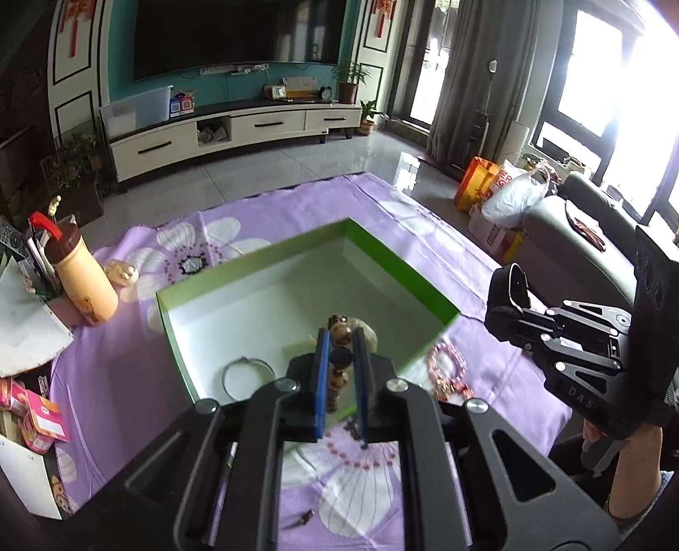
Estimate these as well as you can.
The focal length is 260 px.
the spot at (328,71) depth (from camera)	185cm
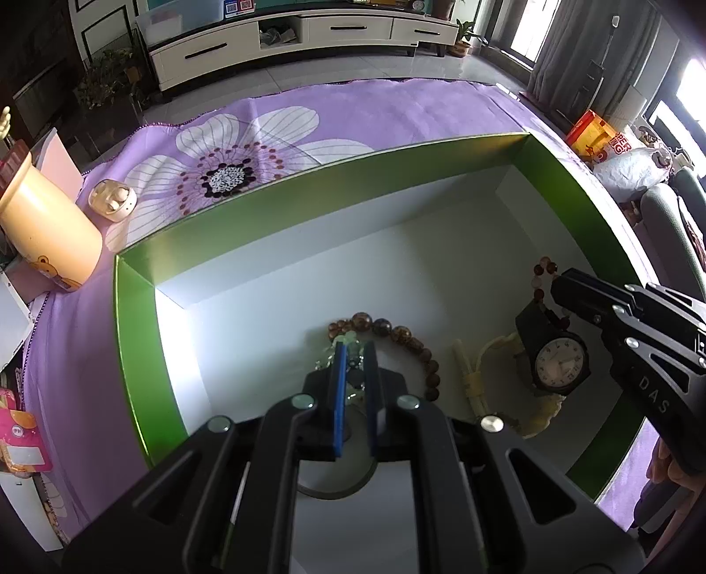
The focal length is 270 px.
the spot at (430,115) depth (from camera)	27cm
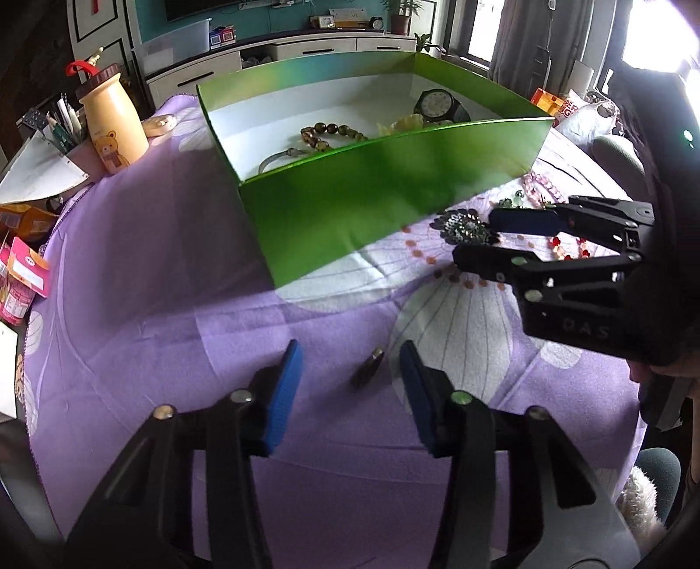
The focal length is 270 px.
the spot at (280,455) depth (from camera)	10cm
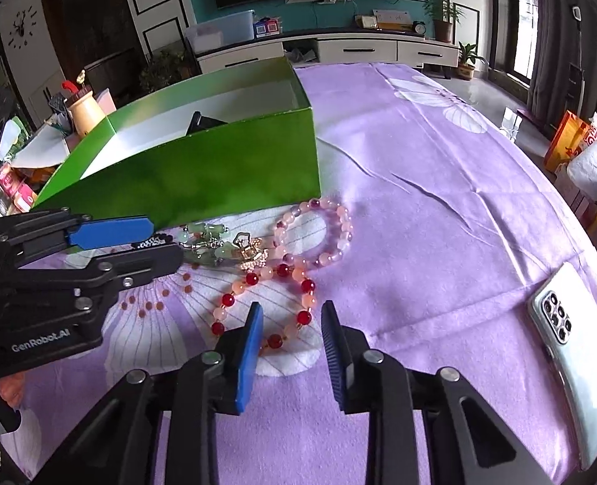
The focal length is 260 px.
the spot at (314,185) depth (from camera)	18cm
